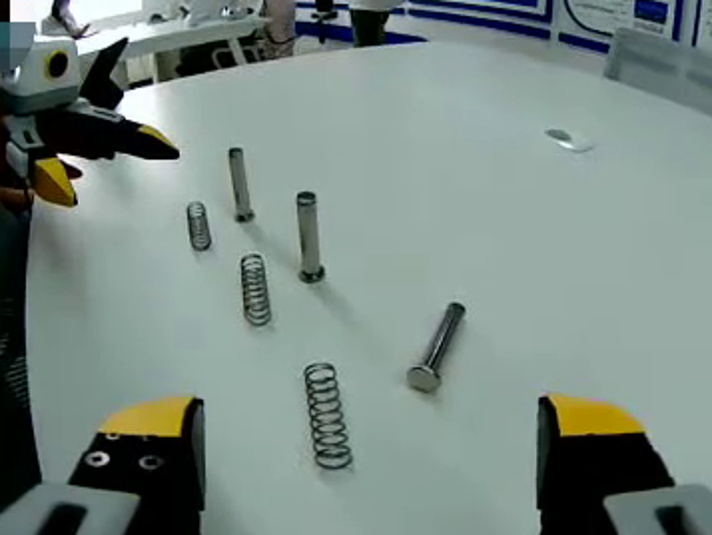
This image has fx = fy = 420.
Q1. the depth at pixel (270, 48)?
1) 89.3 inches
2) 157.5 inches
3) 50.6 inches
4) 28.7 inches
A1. 1

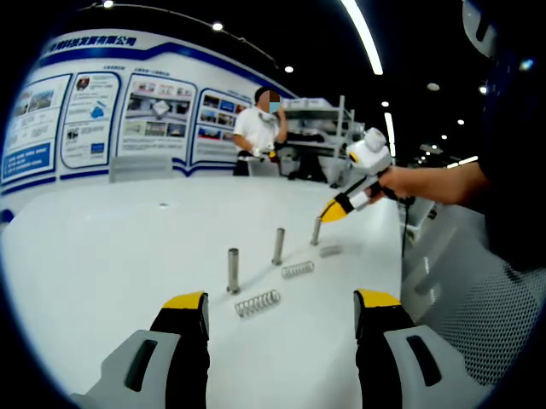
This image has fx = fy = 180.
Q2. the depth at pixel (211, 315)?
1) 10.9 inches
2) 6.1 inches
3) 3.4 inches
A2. 2

